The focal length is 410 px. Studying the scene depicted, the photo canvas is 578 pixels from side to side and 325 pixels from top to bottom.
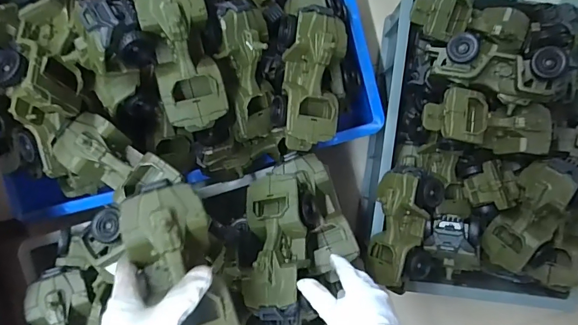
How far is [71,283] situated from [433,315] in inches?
26.87

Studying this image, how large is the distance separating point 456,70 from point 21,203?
2.394ft

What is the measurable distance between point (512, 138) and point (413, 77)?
192 mm

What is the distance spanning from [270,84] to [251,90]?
39 millimetres

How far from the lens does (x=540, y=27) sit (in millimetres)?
666

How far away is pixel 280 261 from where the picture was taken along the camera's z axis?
0.52 metres

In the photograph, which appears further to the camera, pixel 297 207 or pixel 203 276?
pixel 297 207

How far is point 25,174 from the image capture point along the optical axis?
68.1 centimetres

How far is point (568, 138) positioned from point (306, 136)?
1.413ft

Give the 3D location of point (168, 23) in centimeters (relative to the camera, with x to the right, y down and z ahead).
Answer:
(-13.9, -16.0, 48.0)

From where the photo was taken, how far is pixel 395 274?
609mm

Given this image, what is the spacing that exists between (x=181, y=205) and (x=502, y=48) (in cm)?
57.0

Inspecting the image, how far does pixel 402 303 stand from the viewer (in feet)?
2.70

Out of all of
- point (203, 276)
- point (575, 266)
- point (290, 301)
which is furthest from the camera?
point (575, 266)

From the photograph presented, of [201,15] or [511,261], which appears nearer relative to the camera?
[201,15]

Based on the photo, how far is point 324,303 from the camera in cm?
46.9

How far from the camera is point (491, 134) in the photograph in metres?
0.63

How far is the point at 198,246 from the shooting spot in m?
0.43

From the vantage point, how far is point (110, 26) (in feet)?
1.51

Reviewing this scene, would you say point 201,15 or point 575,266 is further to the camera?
point 575,266

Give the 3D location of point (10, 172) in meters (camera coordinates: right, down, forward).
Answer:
(-0.456, 0.016, 0.677)

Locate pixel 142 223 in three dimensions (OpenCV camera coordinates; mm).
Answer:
(-141, 59, 399)

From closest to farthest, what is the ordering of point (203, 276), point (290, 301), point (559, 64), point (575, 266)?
point (203, 276) < point (290, 301) < point (559, 64) < point (575, 266)
